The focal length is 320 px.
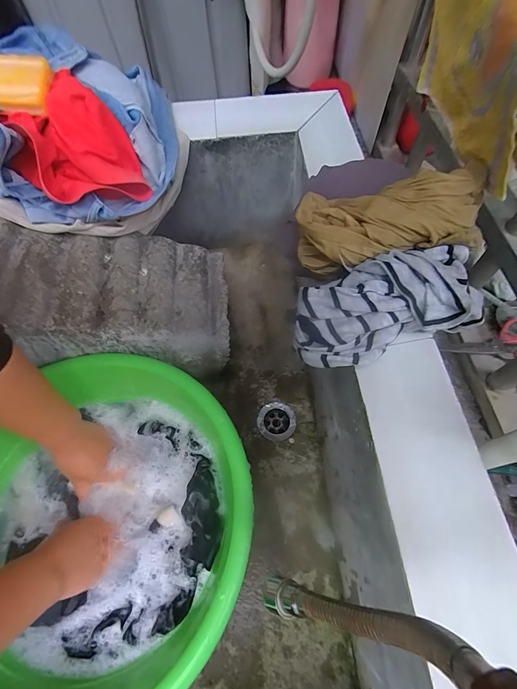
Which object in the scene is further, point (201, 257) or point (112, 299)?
point (201, 257)

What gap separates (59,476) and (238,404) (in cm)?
27.2

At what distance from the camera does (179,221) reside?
2.098 feet

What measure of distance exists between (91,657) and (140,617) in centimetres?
5.9

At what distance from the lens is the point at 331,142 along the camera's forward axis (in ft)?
1.601

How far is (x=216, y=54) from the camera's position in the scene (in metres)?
0.833

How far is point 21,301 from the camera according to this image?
0.380 meters

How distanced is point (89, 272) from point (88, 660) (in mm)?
444

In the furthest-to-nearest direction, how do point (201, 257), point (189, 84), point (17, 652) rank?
point (189, 84) > point (201, 257) > point (17, 652)

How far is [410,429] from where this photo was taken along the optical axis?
26.2cm

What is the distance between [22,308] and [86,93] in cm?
27.6

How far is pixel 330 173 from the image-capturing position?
0.414m

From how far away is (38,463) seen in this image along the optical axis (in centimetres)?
45.5

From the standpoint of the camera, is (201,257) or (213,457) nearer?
(213,457)

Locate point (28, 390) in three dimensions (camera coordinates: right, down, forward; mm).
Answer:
(-243, 48, 336)

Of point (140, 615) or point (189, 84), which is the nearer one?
point (140, 615)

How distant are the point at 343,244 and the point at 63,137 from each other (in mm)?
380

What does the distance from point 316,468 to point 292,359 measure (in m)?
0.184

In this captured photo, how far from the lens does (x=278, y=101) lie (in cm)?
52.6

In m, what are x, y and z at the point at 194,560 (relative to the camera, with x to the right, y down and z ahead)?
(-0.074, 0.251, 0.369)

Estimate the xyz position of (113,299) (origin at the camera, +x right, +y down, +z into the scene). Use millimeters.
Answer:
(-194, -60, 425)

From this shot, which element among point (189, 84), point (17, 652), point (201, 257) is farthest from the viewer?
point (189, 84)

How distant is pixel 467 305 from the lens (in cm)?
26.3
